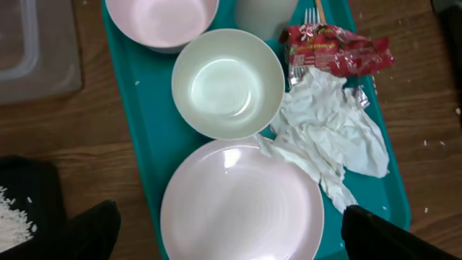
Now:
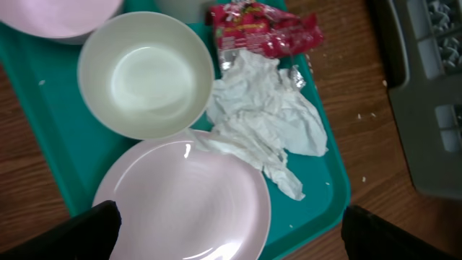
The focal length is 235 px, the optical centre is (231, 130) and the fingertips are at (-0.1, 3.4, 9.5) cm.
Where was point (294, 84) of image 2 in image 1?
[359, 103]
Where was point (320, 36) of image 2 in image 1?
[390, 59]
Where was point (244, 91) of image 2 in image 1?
[308, 105]
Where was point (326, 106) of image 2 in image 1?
[389, 128]
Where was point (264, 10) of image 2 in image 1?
[336, 32]
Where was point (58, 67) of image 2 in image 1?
[150, 71]
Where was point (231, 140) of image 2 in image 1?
[295, 150]
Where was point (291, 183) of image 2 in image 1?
[347, 199]
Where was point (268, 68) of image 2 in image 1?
[335, 86]
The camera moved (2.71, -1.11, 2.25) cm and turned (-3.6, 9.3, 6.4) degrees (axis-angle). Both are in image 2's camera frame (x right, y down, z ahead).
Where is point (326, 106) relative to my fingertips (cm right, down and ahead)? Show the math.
Match in image 1: (389, 128)
Lens distortion: small, but the point shifts too little to triangulate reliably
Estimated depth ≈ 31.9 cm
Right of the camera = (x - centre x) × depth / focal length = (326 - 231) × 31.9 / 235 = 12.9 cm
Down from the camera = (y - centre y) × depth / focal length = (106 - 130) × 31.9 / 235 = -3.3 cm
From the fingertips = (right, down, depth) - fingertips = (12.9, -3.3, 31.9) - (-0.1, 3.4, 9.5) = (13.0, -6.7, 22.4) cm
Would the fingertips close on that exact spot? no
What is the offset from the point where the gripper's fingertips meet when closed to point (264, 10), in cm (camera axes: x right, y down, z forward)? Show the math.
Match in image 1: (336, 32)
Lens distortion: small
With the camera's turn undone = (336, 32) rotated by (3.6, -9.3, -6.4) degrees = (284, 11)
Disparity in x = 284 - 264 = 20 px
Pixels from centre = 284 - 231 = 53 px
Depth = (focal length × move right - pixels from centre × move ahead) / disparity = (235 × 2.71 - 53 × 2.25) / 20 = (636.85 - 119.25) / 20 = 517.6 / 20 = 25.9 cm
Right of the camera ≈ 3.6 cm
Down from the camera ≈ -13.4 cm
From the fingertips = (right, down, depth) - fingertips = (3.6, -13.4, 25.9) - (-0.1, 3.4, 9.5) = (3.7, -16.8, 16.4) cm
Would the fingertips close on that exact spot? no
